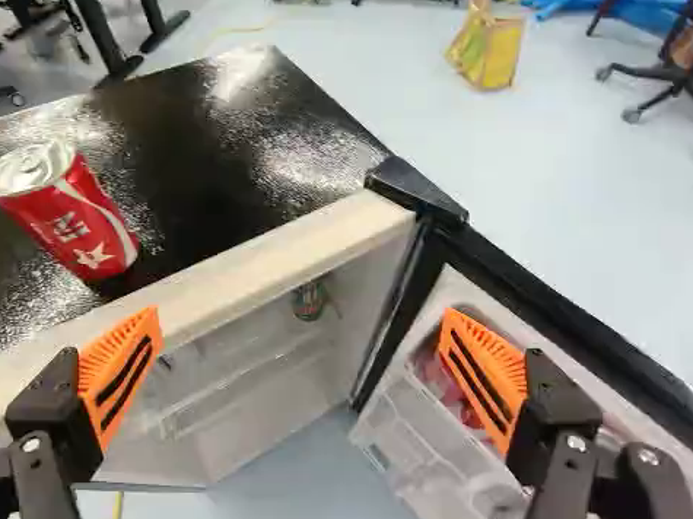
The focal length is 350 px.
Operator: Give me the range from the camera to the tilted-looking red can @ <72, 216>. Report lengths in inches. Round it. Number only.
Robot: 10
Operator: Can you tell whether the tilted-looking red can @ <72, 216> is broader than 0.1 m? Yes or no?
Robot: No.
